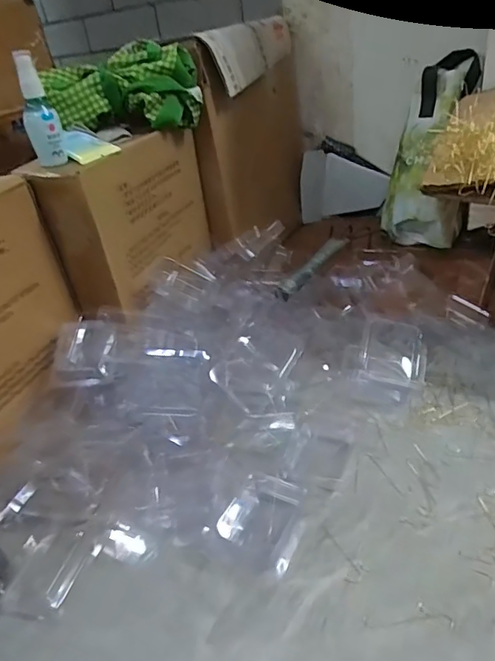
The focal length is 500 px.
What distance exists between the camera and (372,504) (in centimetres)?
46.3

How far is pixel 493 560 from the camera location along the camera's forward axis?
15.84 inches

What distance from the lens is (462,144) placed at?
53.6cm

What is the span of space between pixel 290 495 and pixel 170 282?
35.2 cm

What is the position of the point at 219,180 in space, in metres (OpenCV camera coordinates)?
(-0.046, -0.244, 0.813)

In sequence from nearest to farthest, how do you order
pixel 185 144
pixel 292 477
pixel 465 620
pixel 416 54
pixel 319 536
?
pixel 465 620 < pixel 319 536 < pixel 292 477 < pixel 185 144 < pixel 416 54

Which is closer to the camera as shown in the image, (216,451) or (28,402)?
(216,451)

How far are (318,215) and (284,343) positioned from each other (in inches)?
21.57

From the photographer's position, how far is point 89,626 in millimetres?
403

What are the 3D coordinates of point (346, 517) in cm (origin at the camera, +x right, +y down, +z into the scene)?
(9.1, 17.1, 45.5)

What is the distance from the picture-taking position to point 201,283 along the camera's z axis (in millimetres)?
766

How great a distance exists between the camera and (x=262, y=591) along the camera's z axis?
0.410m

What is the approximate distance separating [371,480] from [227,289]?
37.5cm

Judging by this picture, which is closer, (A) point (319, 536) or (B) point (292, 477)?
(A) point (319, 536)

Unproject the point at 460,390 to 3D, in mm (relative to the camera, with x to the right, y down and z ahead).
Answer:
(246, 69, 575)

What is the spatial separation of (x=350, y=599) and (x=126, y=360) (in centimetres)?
37.6

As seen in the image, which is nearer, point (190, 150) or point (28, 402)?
point (28, 402)

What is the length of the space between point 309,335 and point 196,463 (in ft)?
0.746

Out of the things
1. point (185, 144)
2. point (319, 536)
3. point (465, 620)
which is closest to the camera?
point (465, 620)

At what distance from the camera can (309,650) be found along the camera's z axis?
367 millimetres

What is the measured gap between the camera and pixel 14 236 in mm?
565

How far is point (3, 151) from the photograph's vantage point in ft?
2.572

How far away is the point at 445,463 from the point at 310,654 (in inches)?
8.82
